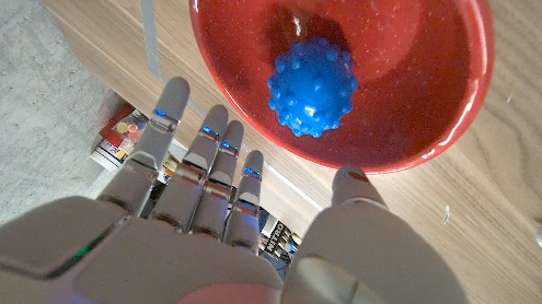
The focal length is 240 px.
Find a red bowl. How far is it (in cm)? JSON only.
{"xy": [231, 53], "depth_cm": 18.7}
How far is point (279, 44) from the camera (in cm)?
19.4
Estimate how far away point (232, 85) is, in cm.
19.9
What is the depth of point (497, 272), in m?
0.284
